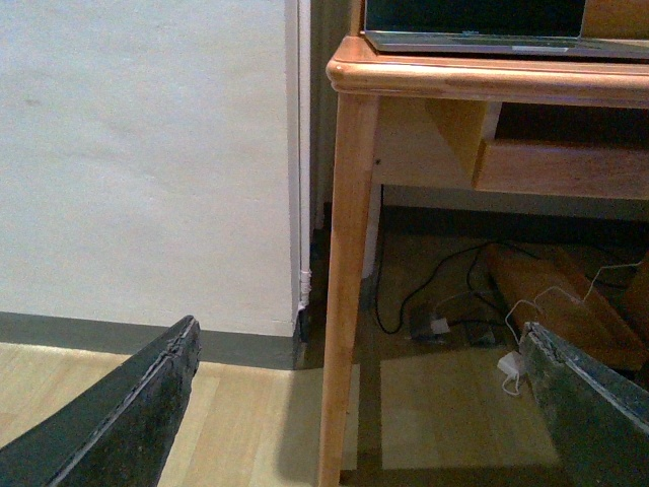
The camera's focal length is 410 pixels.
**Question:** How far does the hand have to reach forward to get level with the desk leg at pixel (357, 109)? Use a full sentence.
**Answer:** In the gripper's forward direction, the gap from the tips to the desk leg at pixel (357, 109) measures 0.309 m.

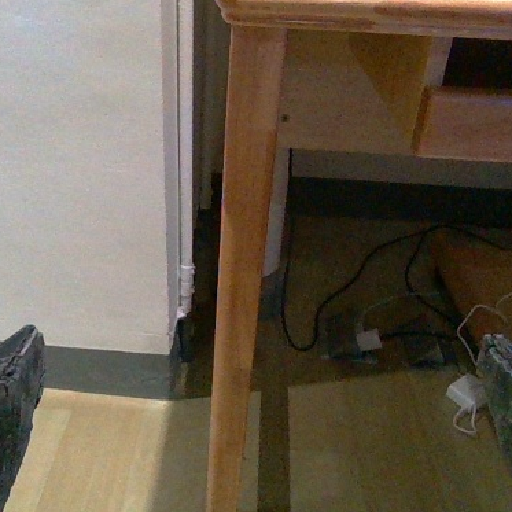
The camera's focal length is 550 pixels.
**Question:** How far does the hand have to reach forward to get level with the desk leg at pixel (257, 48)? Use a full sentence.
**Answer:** In the gripper's forward direction, the gap from the tips to the desk leg at pixel (257, 48) measures 0.309 m.

